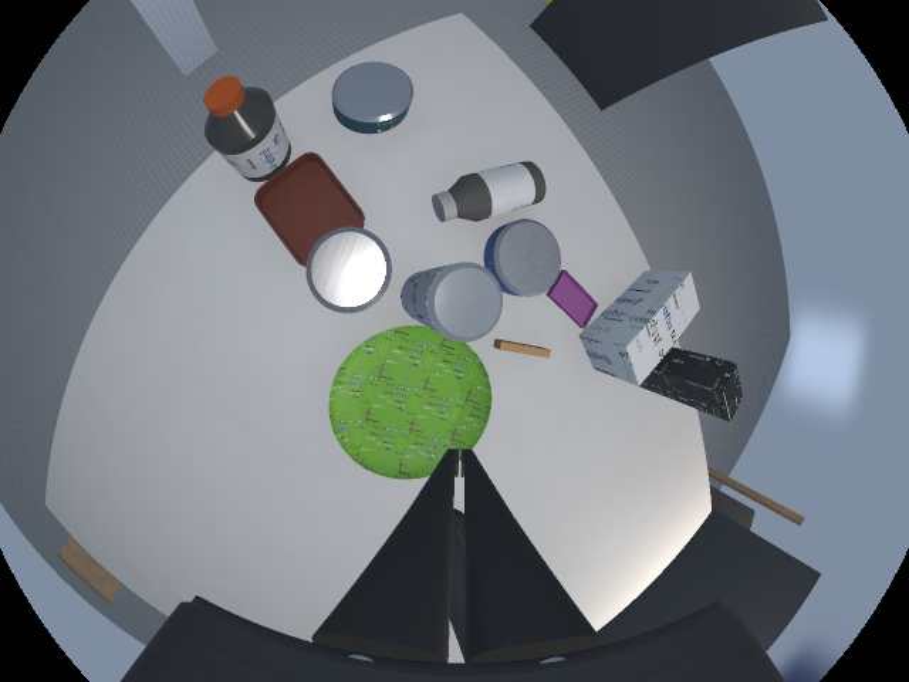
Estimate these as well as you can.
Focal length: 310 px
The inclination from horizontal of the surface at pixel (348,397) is 23 deg.
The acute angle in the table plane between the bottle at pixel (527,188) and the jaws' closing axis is 22 deg.
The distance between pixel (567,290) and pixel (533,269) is 83mm.
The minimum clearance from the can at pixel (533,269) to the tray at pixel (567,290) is 16mm.
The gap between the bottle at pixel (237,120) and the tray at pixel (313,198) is 8mm.
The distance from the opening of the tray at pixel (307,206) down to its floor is 18mm.
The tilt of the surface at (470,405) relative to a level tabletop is 23 deg.
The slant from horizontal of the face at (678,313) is 0 deg.
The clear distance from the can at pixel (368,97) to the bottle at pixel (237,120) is 55mm.
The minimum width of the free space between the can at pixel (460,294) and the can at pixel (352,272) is 25mm.
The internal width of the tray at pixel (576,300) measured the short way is 36mm.
